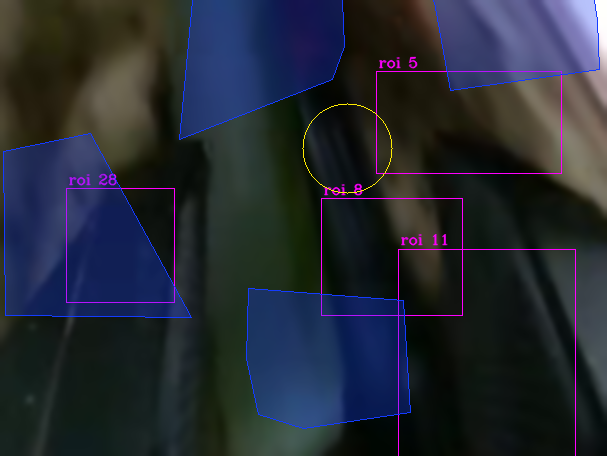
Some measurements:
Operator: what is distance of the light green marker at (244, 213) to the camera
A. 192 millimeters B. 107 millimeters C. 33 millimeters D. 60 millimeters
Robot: B
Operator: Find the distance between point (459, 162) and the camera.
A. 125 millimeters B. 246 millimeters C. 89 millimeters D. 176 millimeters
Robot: C
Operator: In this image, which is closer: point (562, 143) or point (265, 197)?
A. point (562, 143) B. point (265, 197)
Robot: A
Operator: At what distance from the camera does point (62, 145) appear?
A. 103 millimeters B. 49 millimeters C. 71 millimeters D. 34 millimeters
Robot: A
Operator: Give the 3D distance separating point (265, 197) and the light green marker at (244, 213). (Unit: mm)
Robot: 3 millimeters
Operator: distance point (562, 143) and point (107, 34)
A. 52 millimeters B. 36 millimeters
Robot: A
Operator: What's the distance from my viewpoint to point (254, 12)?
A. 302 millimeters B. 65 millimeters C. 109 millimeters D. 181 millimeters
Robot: C
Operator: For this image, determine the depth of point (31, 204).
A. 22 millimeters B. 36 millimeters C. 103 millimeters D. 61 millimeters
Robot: C
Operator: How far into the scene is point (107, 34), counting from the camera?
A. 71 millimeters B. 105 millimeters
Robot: B
